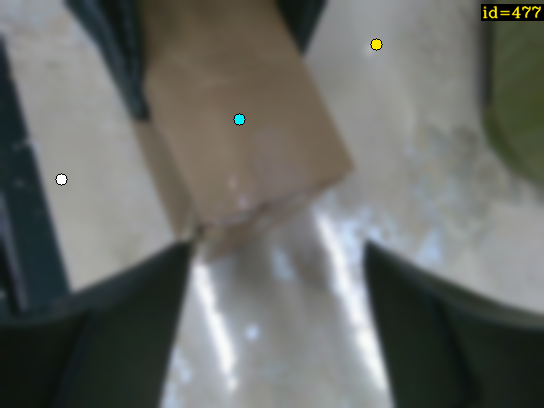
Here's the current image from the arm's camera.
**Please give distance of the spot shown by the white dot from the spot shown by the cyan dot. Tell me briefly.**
It comes to 182 mm.

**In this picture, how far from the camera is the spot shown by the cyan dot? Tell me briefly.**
The depth is 117 mm.

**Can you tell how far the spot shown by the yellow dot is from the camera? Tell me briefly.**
About 242 mm from the camera.

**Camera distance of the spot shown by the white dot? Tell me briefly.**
The camera is 233 mm from the spot shown by the white dot.

